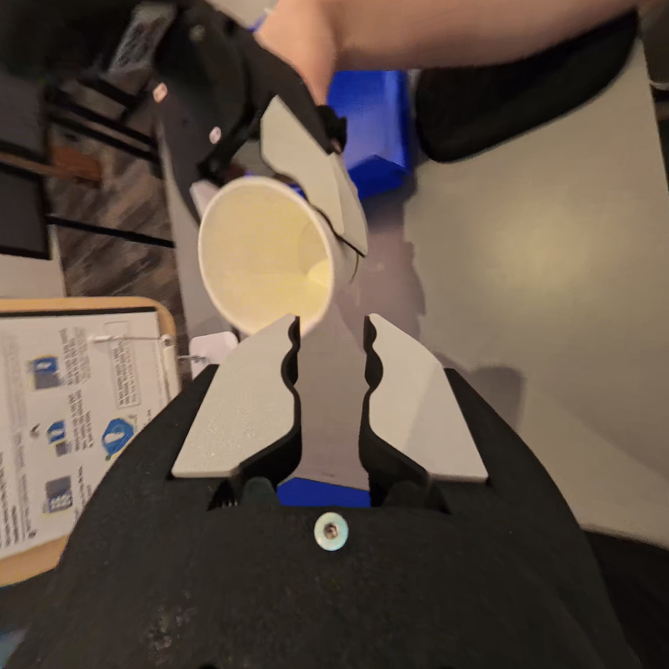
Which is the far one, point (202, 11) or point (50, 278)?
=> point (50, 278)
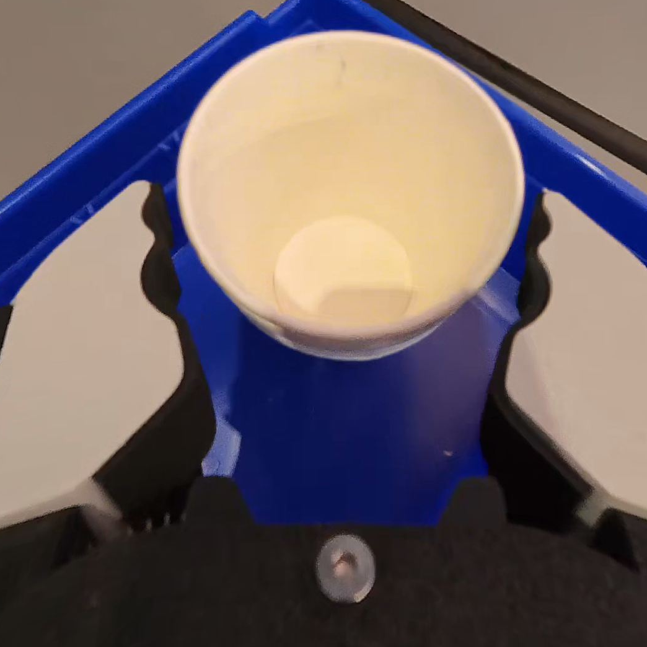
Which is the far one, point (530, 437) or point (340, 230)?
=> point (340, 230)
